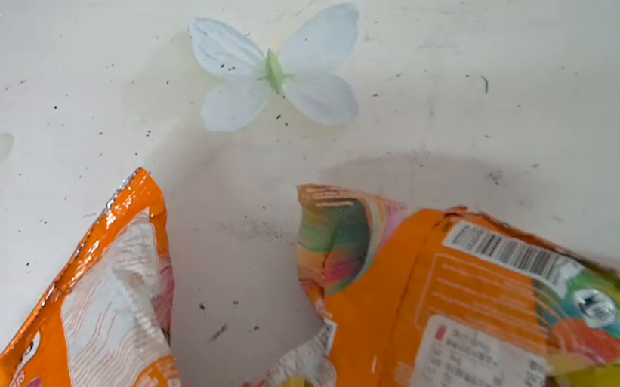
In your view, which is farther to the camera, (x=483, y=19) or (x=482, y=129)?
(x=483, y=19)

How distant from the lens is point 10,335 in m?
0.243

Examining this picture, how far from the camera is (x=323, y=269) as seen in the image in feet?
0.705

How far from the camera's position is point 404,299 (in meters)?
0.194

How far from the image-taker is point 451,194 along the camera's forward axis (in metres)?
0.280

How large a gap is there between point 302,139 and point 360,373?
0.421ft

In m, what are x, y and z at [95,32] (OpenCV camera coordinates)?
(-0.146, -0.103, 0.318)

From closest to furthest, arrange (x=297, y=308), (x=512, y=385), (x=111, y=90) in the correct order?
(x=512, y=385) < (x=297, y=308) < (x=111, y=90)

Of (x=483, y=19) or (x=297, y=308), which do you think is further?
(x=483, y=19)

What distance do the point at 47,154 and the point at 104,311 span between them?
0.469 feet

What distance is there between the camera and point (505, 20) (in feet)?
1.046

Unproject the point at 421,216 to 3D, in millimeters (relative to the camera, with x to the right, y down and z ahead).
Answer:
(37, 7, 206)

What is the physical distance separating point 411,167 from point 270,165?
7.1cm

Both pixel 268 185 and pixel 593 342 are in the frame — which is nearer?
pixel 593 342

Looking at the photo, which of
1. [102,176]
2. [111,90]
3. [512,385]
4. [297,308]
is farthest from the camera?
[111,90]

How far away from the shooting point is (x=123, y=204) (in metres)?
0.227

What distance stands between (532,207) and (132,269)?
18.9 cm

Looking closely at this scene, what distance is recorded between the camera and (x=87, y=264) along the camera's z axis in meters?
0.226

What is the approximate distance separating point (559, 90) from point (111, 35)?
25.8 cm

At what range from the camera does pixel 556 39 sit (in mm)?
314

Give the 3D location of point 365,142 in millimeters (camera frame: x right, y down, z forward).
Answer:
(26, -26, 289)

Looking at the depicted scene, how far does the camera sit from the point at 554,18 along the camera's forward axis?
0.319 metres

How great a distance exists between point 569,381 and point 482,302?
0.051 meters
